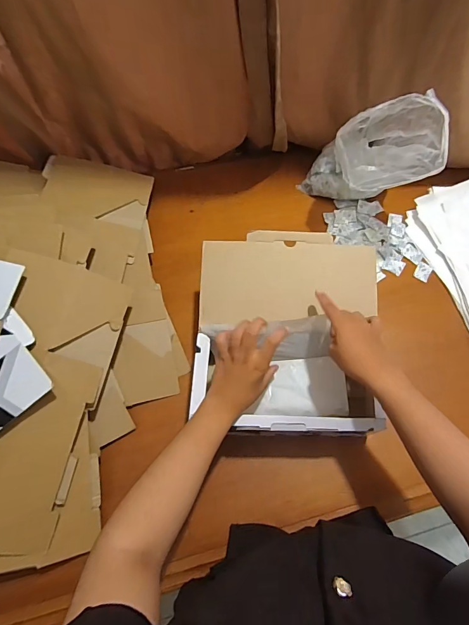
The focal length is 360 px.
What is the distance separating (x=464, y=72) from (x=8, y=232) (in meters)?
0.761

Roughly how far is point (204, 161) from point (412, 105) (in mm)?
424

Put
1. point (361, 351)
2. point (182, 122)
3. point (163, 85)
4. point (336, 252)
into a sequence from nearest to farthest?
point (361, 351)
point (336, 252)
point (163, 85)
point (182, 122)

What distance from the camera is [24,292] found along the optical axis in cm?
54.6

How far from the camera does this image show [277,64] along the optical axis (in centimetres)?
56.0

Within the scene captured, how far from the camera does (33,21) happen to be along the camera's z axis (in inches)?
20.89

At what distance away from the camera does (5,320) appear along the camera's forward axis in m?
0.518

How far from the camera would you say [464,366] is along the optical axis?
1.907 feet

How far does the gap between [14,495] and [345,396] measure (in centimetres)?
46.8

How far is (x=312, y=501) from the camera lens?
513 mm

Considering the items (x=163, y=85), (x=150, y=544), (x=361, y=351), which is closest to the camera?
(x=150, y=544)

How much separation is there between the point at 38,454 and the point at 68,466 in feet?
0.137

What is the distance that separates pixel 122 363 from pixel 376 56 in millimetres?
664

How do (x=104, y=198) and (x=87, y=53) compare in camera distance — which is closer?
(x=87, y=53)

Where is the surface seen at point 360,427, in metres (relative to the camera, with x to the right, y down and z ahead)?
(0.177, 0.161, 0.463)

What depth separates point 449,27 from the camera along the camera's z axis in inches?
19.65

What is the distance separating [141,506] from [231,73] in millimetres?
649

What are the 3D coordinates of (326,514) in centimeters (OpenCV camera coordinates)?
(14.2, 30.6, 50.3)

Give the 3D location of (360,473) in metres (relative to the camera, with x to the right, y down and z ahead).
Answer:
(0.232, 0.294, 0.602)

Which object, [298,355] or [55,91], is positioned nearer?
[298,355]

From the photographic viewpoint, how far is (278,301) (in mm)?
557

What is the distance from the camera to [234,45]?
0.574m

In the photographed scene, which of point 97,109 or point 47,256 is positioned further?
point 97,109
